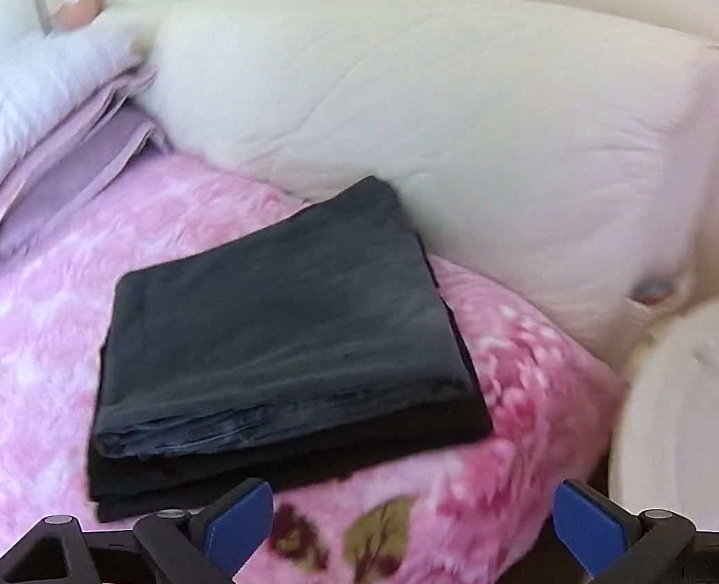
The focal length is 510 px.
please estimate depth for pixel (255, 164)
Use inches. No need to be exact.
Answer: Roughly 32 in
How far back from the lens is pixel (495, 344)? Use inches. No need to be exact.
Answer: Roughly 19 in
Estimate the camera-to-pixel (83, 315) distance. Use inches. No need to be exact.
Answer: Roughly 25 in
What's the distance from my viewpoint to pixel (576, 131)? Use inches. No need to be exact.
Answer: Roughly 19 in
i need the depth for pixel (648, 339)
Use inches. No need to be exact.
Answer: Roughly 19 in
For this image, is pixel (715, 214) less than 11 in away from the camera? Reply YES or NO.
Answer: NO
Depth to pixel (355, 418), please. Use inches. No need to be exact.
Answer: Roughly 17 in
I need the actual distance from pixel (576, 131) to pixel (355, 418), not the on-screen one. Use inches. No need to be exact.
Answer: Roughly 14 in
